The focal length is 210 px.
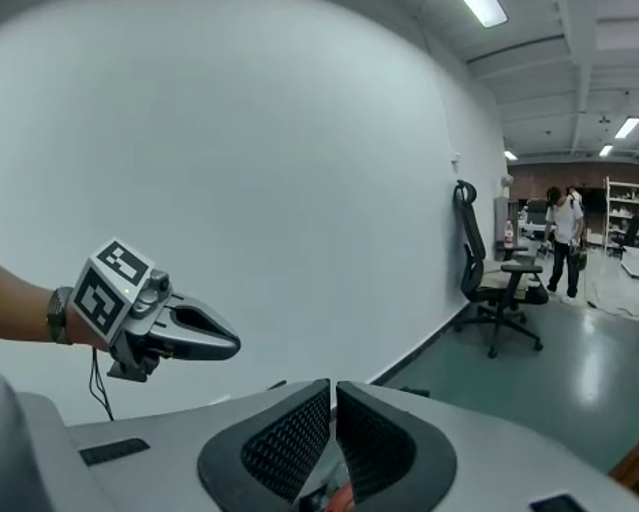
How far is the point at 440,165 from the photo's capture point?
115.9 centimetres

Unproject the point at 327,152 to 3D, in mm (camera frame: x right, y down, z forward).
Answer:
(25, -398, 755)

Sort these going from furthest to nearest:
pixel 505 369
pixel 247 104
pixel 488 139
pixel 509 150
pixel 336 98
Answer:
pixel 509 150 > pixel 488 139 > pixel 505 369 > pixel 336 98 > pixel 247 104

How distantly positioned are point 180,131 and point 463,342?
191.5 cm

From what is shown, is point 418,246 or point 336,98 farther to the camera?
point 418,246

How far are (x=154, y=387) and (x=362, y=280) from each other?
89.2 cm

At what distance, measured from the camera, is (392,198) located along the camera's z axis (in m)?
0.951

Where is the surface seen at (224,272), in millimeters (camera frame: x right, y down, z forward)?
(-294, 47, 611)

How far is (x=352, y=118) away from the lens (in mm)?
799

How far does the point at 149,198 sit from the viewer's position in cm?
48.6

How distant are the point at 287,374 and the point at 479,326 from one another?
1560 mm

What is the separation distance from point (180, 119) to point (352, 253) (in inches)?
30.15

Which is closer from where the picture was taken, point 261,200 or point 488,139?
point 261,200

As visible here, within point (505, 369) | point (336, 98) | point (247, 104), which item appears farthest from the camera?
point (505, 369)

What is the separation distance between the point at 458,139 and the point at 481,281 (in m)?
1.069

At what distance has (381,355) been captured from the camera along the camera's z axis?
40.18 inches

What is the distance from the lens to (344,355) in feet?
2.904

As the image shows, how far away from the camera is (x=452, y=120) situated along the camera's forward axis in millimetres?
1230

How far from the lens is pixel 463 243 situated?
141.0cm

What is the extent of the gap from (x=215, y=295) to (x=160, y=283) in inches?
16.43

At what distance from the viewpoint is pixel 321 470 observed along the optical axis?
2.011ft

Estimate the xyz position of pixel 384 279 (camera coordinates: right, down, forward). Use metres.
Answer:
(0.317, 0.111, 0.969)
